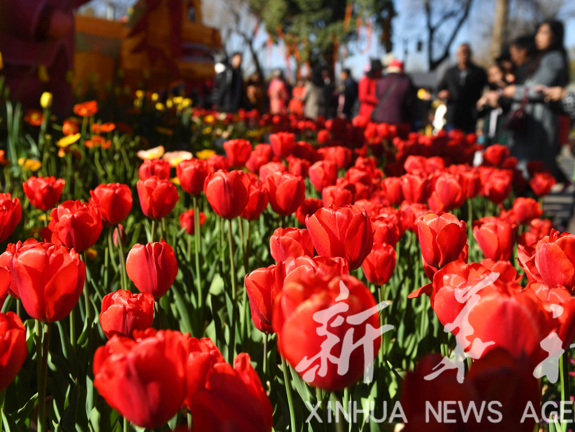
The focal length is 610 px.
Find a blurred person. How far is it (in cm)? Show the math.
Location: (535, 104)
Edges: (524, 169), (550, 20)
Size in the image = √((550 - 524)² + (169 - 20)²) = 151 px
True size ≈ 106.4 cm
Depth = focal length · true size / size in the image = 610 · 106.4 / 151 = 429.8 cm
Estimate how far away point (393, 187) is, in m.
2.307
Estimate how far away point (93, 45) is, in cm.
604.4
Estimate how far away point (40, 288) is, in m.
1.476
